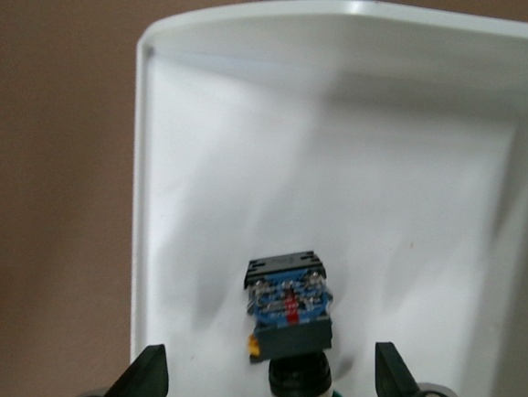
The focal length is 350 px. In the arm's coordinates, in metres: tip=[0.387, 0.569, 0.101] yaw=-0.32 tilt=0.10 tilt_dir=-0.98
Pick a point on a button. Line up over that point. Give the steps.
Button: pixel (288, 316)
Where the gripper would land: (271, 349)
Gap right in the image ≈ 0.007 m
Gap up in the image ≈ 0.021 m
Image right, in the arm's axes = (cos(yaw), sin(yaw)) = (cos(-0.32), sin(-0.32)) = (0.949, -0.315)
Image up, in the arm's axes = (-sin(yaw), cos(yaw)) = (0.315, 0.949)
Move = gap right × image right + gap up × image up = 0.007 × (0.949, -0.315) + 0.021 × (0.315, 0.949) = (0.013, 0.018) m
New position = tip + move = (0.387, 0.569) + (0.013, 0.018) = (0.400, 0.587) m
Distance to move = √(0.013² + 0.018²) = 0.022 m
Lined up before moving (within 0.02 m)? 0.022 ≥ 0.02, so no
